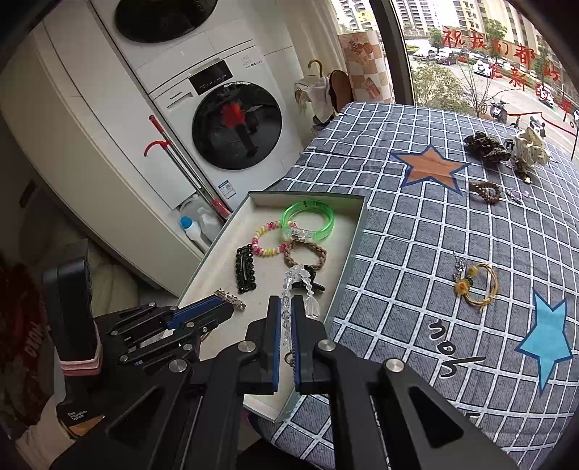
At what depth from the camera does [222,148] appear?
1058 mm

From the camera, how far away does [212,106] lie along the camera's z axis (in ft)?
2.926

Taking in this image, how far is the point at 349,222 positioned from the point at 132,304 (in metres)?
1.179

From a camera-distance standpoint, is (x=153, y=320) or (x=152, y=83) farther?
(x=152, y=83)

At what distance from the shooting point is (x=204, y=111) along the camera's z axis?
34.99 inches

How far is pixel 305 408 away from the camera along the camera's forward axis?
18.7 cm

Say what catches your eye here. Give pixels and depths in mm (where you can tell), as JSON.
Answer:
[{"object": "gold bangle", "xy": [478, 286]}, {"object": "bench", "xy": [416, 224], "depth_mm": 265}]

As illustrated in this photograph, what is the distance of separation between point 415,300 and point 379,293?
1.74 inches

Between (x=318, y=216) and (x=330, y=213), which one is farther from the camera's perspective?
(x=318, y=216)

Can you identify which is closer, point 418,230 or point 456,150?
point 418,230

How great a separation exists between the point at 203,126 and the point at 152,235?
582 millimetres

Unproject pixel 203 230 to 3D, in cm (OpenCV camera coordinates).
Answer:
(-42.0, -8.9, 111.6)

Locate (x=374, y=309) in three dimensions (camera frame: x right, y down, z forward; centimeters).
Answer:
(10.2, 7.0, 22.6)

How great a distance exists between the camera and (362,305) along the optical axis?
0.235 meters

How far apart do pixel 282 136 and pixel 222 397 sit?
4.362 feet

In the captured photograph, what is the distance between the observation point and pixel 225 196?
1.244 metres

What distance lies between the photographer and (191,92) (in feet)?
2.631

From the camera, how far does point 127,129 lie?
0.756m
